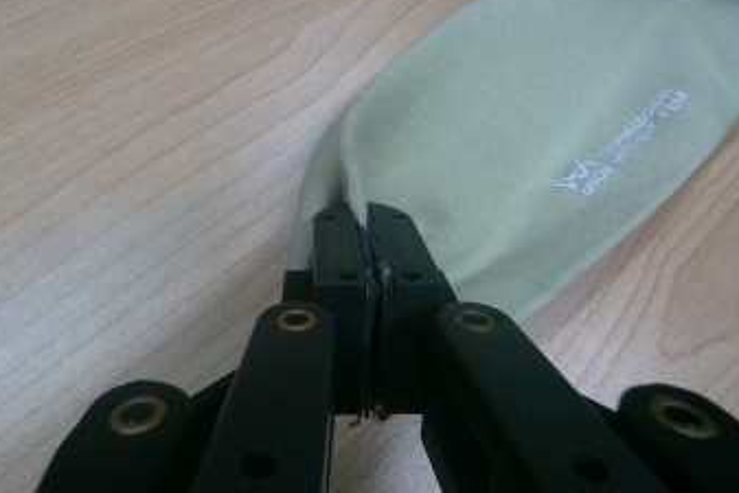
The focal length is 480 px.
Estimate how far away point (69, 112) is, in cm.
12.5
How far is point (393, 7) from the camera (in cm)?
15.0
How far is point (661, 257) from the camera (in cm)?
12.5
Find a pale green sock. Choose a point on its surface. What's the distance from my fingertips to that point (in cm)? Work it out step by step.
Where the fingertips would meet: pixel (354, 262), depth ≈ 11.4 cm
Pale green sock: pixel (540, 121), depth ≈ 12.0 cm
Ahead = object depth - fingertip depth = 12.0 - 11.4 = 0.6 cm
Right of the fingertips ≈ 4.8 cm
Down from the fingertips ≈ -3.5 cm
Total distance = √(ahead² + right² + down²) = √(0.6² + 4.8² + (-3.5)²) = 6.0 cm
